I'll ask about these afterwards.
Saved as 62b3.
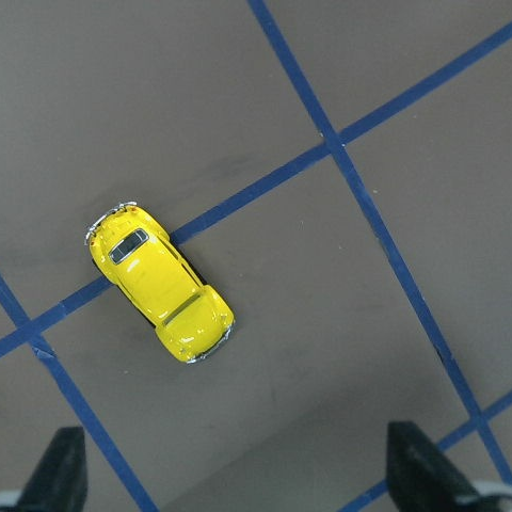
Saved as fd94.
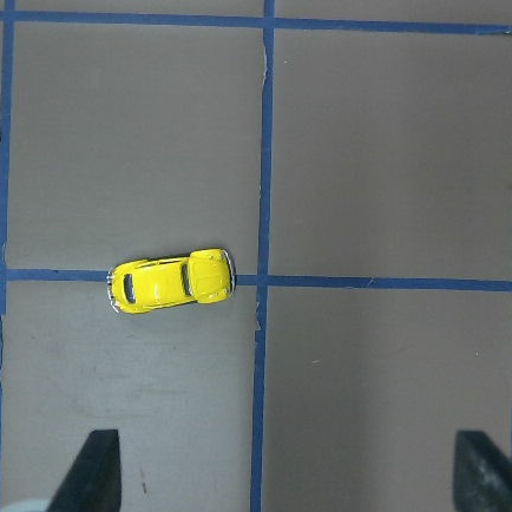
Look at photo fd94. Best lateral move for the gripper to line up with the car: left.
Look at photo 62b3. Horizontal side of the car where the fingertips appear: right
